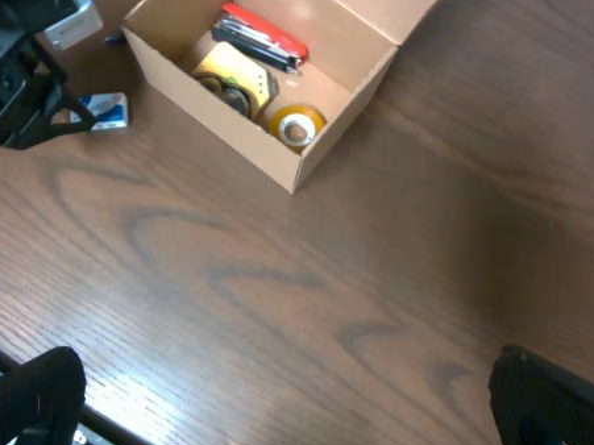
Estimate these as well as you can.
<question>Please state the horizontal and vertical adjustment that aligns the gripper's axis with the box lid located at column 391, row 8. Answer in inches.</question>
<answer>right 3.7 and up 3.5</answer>
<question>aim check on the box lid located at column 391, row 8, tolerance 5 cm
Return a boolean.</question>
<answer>false</answer>
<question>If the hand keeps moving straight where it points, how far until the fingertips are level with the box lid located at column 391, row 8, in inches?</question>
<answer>13.4</answer>
